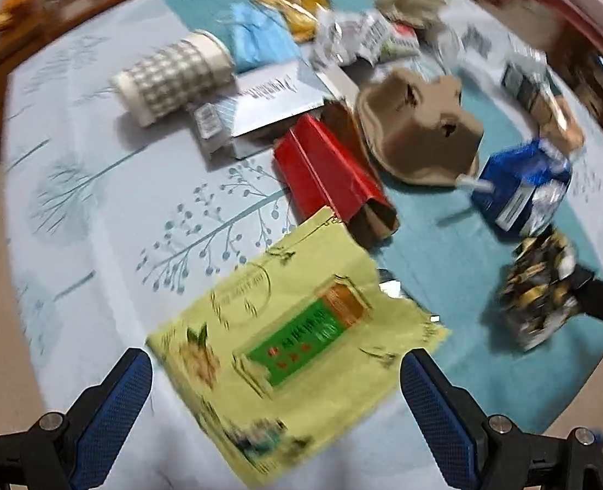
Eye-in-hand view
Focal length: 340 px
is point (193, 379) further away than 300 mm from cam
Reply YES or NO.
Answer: NO
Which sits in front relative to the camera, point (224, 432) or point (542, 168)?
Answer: Point (224, 432)
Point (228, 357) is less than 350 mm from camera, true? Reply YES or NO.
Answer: YES
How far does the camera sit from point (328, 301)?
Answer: 165 mm
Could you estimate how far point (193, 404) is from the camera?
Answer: 170 mm
